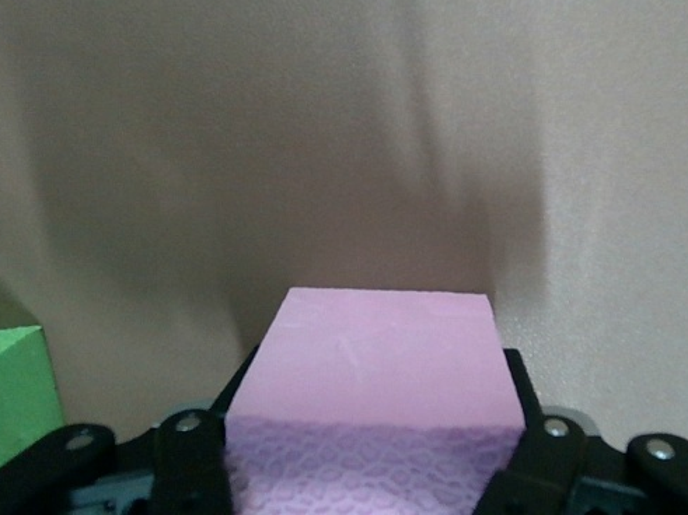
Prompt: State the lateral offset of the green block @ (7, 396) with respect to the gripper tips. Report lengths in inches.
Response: left 4.2 inches

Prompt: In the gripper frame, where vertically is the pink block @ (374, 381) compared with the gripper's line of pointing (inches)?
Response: up 0.8 inches

